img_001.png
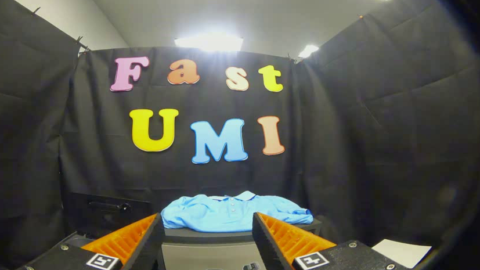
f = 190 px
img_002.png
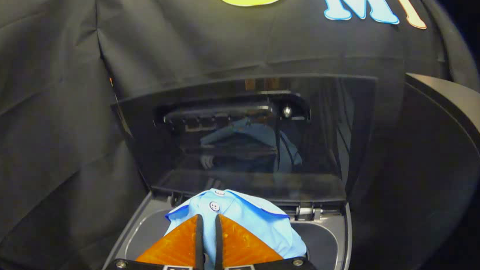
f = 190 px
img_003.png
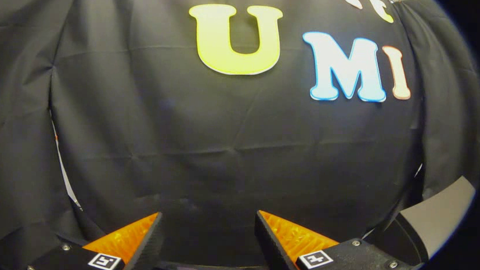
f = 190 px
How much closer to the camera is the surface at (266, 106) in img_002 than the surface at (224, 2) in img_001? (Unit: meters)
1.80 meters.

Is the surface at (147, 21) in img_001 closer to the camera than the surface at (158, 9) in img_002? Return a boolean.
False

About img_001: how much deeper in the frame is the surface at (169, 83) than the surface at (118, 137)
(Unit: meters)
0.22 meters.

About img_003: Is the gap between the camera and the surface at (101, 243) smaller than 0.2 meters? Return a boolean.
True

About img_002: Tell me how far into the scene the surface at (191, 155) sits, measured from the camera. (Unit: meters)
0.26 meters.

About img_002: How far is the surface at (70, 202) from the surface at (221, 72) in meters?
0.82 meters.

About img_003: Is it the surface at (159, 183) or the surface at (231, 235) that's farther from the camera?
The surface at (231, 235).

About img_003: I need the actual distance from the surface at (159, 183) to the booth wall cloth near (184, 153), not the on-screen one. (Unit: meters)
0.16 meters.

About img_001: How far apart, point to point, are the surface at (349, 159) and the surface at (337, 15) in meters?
2.68 meters.

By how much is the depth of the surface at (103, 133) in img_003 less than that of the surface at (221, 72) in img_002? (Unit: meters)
0.19 meters.

